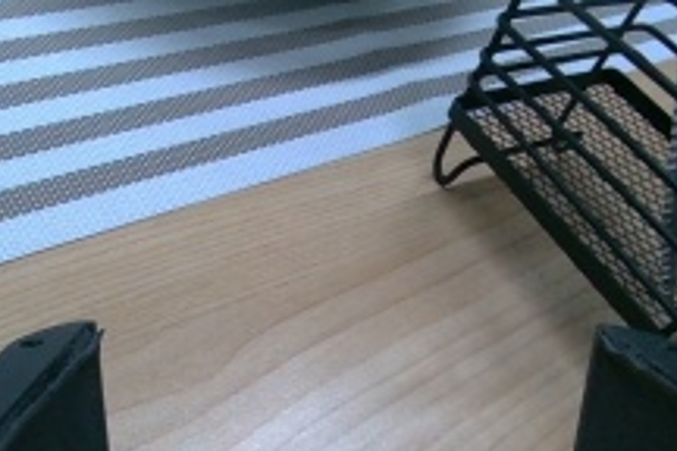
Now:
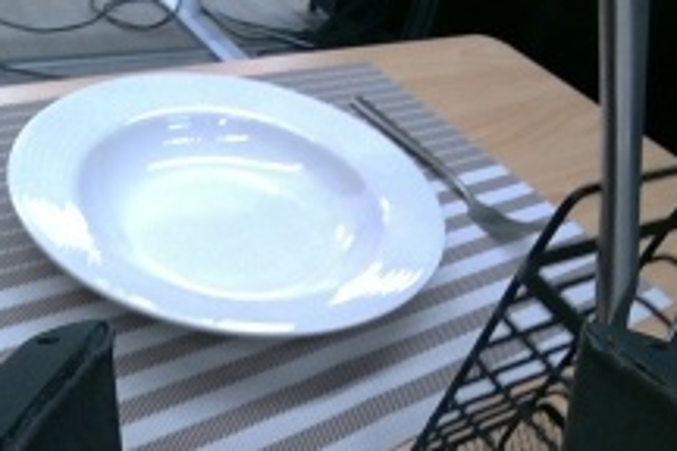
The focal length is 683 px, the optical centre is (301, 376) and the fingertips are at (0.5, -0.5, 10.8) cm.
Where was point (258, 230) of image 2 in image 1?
out of view
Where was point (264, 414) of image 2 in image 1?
[294, 86]
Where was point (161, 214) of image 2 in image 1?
out of view
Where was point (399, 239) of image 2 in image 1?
out of view
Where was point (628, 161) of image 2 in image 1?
out of view
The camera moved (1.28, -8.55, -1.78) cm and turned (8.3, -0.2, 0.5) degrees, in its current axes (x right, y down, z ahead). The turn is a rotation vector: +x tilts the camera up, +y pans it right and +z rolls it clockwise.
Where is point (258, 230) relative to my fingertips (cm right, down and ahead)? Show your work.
In image 1: out of view, so can't triangulate
Depth ≈ 35.1 cm
Right of the camera = (x - centre x) · depth / focal length = (258 - 301) · 35.1 / 683 = -2.2 cm
Down from the camera = (y - centre y) · depth / focal length = (230 - 376) · 35.1 / 683 = -7.5 cm
Offset = (right, down, depth) - fingertips = (-2.2, -7.5, 35.1) - (0.5, -0.5, 10.8) = (-2.7, -7.0, 24.3) cm
Between the fingers? no
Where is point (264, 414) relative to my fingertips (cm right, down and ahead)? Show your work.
In image 1: (294, 86)
Lens distortion: small
Without the rotation = (294, 86) rotated by (-8.3, 0.2, -0.5) degrees = (295, 197)
Disparity in y = 197 - 414 = -217 px
Pixels from centre = 197 - 376 = -179 px
Depth = (focal length · move down - pixels from centre · move ahead) / disparity = (683 · (-8.55) - (-179) · (-1.78)) / (-217) = (-5839.65 - 318.62) / (-217) = -6158.27 / (-217) = 28.4 cm
Right of the camera = (x - centre x) · depth / focal length = (264 - 301) · 28.4 / 683 = -1.5 cm
Down from the camera = (y - centre y) · depth / focal length = (414 - 376) · 28.4 / 683 = 1.6 cm
Offset = (right, down, depth) - fingertips = (-1.5, 1.6, 28.4) - (0.5, -0.5, 10.8) = (-2.0, 2.1, 17.6) cm
Between the fingers? no
